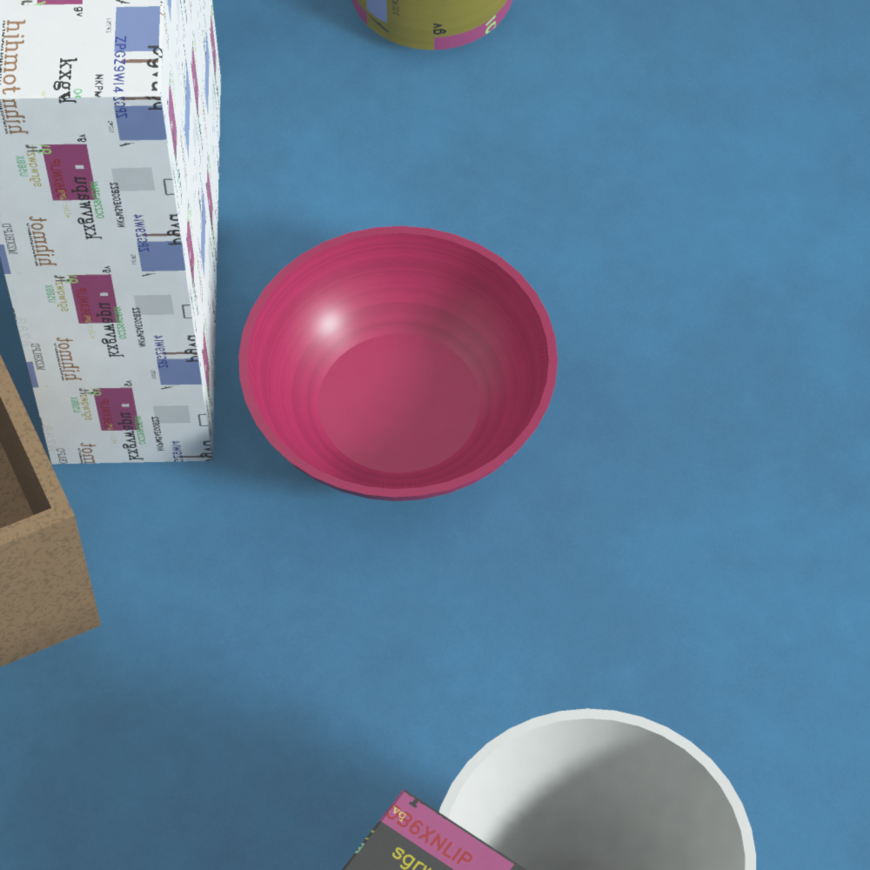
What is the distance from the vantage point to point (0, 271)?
0.948m

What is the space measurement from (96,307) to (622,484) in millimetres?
193

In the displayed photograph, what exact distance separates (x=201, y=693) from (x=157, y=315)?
0.126m

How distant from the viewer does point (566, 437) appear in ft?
3.000

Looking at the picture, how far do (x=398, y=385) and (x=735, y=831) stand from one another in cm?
23.3

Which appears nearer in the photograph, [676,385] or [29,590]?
[29,590]

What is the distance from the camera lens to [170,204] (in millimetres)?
779

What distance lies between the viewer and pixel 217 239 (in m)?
0.955

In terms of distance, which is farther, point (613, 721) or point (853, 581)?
point (853, 581)

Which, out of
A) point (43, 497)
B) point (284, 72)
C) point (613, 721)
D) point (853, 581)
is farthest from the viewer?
point (284, 72)

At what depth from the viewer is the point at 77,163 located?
2.496 ft

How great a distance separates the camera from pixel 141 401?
2.868 ft

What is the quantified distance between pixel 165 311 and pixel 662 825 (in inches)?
8.53

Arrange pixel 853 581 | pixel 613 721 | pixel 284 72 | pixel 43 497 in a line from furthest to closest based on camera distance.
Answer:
pixel 284 72, pixel 853 581, pixel 43 497, pixel 613 721

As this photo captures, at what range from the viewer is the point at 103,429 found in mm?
889

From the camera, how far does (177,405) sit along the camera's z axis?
2.878ft

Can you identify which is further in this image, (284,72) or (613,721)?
(284,72)

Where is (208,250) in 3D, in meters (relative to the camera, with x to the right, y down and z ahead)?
(-0.076, -0.062, 0.908)

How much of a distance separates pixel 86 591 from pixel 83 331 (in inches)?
3.29

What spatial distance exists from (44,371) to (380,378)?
0.123 meters

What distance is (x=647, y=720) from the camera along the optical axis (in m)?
0.763

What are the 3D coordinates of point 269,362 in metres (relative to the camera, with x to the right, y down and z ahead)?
(-0.056, -0.024, 0.906)

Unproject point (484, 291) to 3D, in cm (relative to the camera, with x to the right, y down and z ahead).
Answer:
(1.7, -4.9, 91.9)
